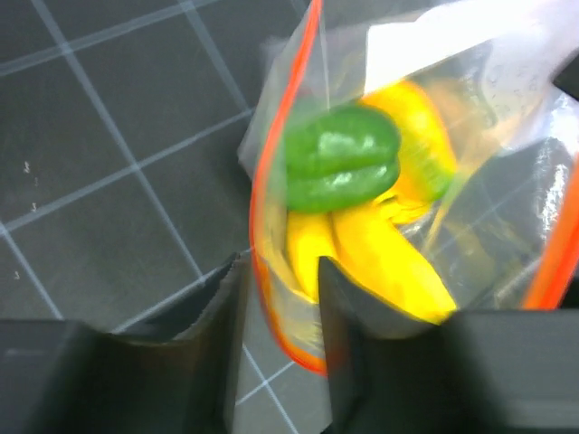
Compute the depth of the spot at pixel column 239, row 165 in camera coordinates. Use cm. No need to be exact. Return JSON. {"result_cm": 32}
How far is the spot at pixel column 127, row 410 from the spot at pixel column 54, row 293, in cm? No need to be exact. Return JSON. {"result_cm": 28}
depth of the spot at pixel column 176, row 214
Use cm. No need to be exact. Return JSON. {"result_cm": 30}
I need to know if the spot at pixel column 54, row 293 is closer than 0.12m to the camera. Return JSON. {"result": false}
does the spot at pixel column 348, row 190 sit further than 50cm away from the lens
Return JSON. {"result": false}
